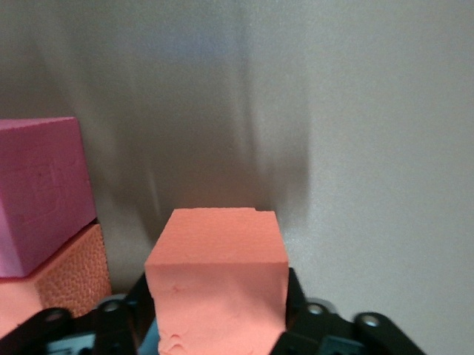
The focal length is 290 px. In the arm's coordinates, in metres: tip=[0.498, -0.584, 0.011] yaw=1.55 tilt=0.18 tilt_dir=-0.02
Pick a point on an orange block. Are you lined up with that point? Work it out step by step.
Orange block: pixel (219, 266)
Going straight down, the gripper lands at: (221, 289)
Error right in the picture ≈ 0.003 m
Error up in the picture ≈ 0.040 m
Picture right, in the arm's axes = (cos(yaw), sin(yaw)) = (cos(1.55), sin(1.55)) = (0.021, 1.000)
Picture up, in the arm's axes = (-sin(yaw), cos(yaw)) = (-1.000, 0.021)
Move = error right * picture right + error up * picture up = 0.003 * (0.021, 1.000) + 0.040 * (-1.000, 0.021) = (-0.040, 0.004) m
Goal = tip + move = (0.498, -0.584) + (-0.040, 0.004) = (0.458, -0.580) m
Distance to move = sqrt((-0.040)^2 + 0.004^2) = 0.040 m
Lined up (within 0.02 m)? 0.040 >= 0.02, so no
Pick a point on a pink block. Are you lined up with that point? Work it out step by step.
Pink block: pixel (41, 192)
Going straight down, the gripper lands at: (221, 289)
Error right in the picture ≈ -0.076 m
Error up in the picture ≈ 0.066 m
Picture right, in the arm's axes = (cos(yaw), sin(yaw)) = (cos(1.55), sin(1.55)) = (0.021, 1.000)
Picture up, in the arm's axes = (-sin(yaw), cos(yaw)) = (-1.000, 0.021)
Move = error right * picture right + error up * picture up = -0.076 * (0.021, 1.000) + 0.066 * (-1.000, 0.021) = (-0.068, -0.075) m
Goal = tip + move = (0.498, -0.584) + (-0.068, -0.075) = (0.430, -0.659) m
Distance to move = sqrt((-0.068)^2 + (-0.075)^2) = 0.101 m
Lined up (within 0.02 m)? 0.101 >= 0.02, so no
